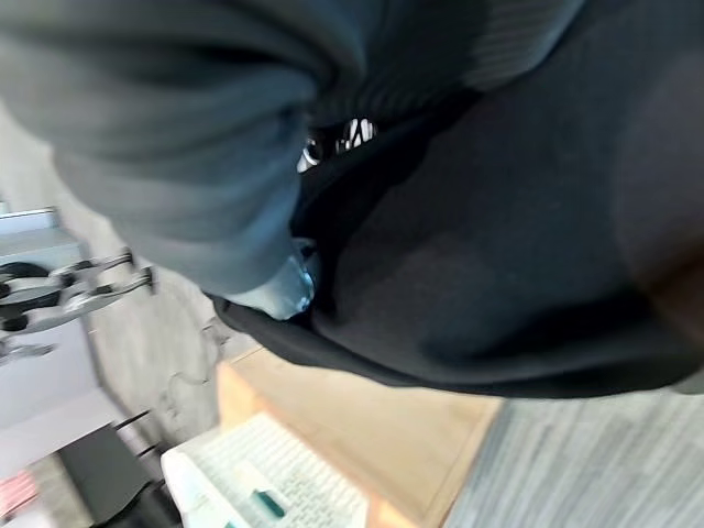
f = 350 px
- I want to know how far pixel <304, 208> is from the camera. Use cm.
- approx. 10.5 centimeters
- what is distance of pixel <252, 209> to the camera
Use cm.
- approx. 6.8 centimeters
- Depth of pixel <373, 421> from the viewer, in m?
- approx. 0.563 meters
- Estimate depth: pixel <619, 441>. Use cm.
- approx. 73.4 centimeters
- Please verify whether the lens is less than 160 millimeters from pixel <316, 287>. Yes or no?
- yes
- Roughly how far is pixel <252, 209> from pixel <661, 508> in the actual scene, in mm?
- approx. 1077 millimeters
